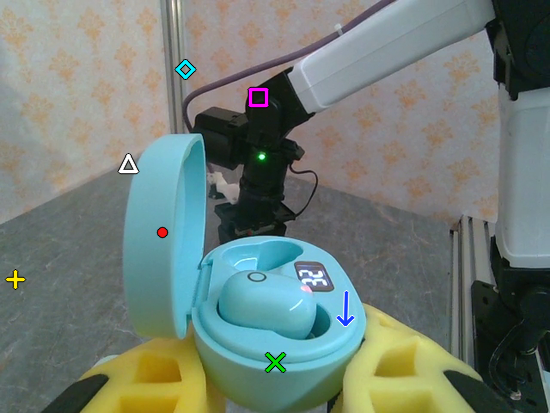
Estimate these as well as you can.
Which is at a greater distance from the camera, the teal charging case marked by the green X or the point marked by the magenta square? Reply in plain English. As for the teal charging case marked by the green X and the point marked by the magenta square, the farther away is the point marked by the magenta square.
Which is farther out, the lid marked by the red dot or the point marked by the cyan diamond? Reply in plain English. From the camera's viewpoint, the farther of the lid marked by the red dot and the point marked by the cyan diamond is the point marked by the cyan diamond.
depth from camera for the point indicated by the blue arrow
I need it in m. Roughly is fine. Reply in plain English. In camera coordinates, the point indicated by the blue arrow has a depth of 0.07 metres.
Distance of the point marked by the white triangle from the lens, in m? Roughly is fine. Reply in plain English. The point marked by the white triangle appears at a camera distance of 0.78 metres.
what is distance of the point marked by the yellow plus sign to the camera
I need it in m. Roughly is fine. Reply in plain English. Along the camera's viewing axis, the point marked by the yellow plus sign is 0.47 metres out.
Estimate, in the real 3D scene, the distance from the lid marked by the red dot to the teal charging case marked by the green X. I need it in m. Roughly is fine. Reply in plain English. Taking depth into account, the lid marked by the red dot and the teal charging case marked by the green X are 0.03 metres apart.
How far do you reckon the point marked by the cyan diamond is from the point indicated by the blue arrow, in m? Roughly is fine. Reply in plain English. The distance from the point marked by the cyan diamond to the point indicated by the blue arrow is 0.88 metres.
